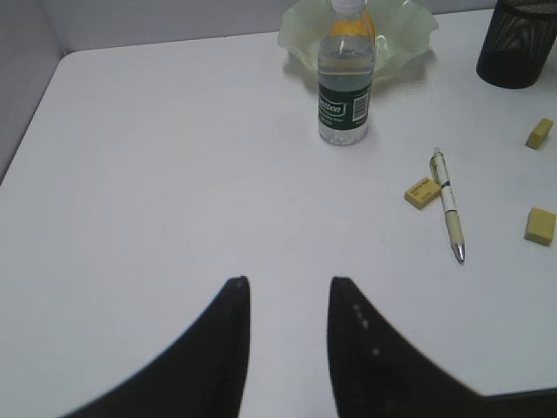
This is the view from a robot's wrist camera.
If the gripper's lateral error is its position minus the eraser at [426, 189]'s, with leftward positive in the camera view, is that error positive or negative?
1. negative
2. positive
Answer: 2.
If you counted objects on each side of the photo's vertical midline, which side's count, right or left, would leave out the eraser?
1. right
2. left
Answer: 2.
